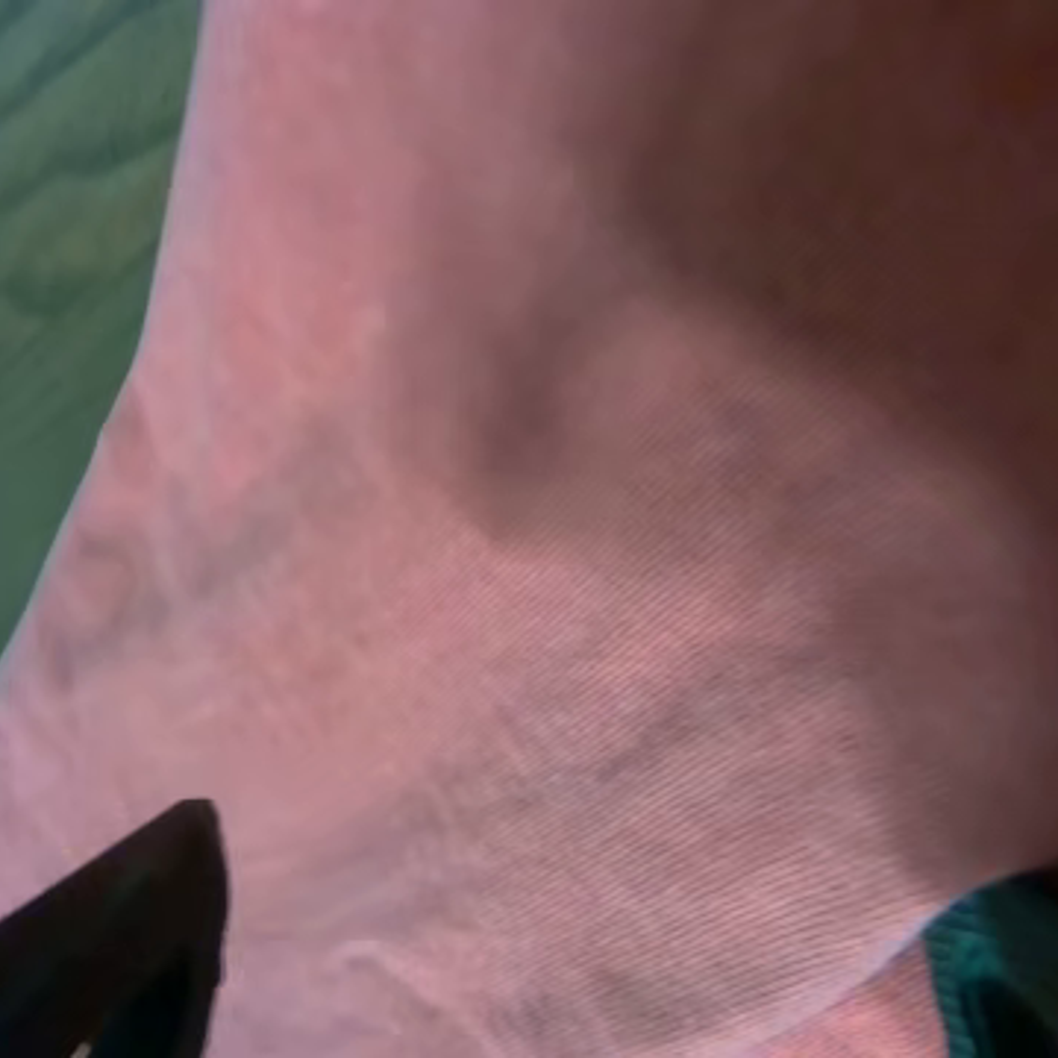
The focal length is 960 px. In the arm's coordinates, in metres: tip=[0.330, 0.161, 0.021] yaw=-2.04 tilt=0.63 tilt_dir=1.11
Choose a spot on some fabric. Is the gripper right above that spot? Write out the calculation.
Fabric: at (792, 509)
Where the gripper would land: (698, 738)
Offset right in the image ≈ 0.007 m
Offset up in the image ≈ 0.030 m
Image right, in the arm's axes = (cos(yaw), sin(yaw)) = (cos(-2.04), sin(-2.04)) = (-0.452, -0.892)
Image up, in the arm's axes = (-sin(yaw), cos(yaw)) = (0.892, -0.452)
Move = offset right × image right + offset up × image up = 0.007 × (-0.452, -0.892) + 0.030 × (0.892, -0.452) = (0.024, -0.020) m
Target = tip + move = (0.330, 0.161) + (0.024, -0.020) = (0.354, 0.141) m
Distance to move = √(0.024² + (-0.020)²) = 0.031 m
Lined up (within 0.02 m)? 0.031 ≥ 0.02, so no
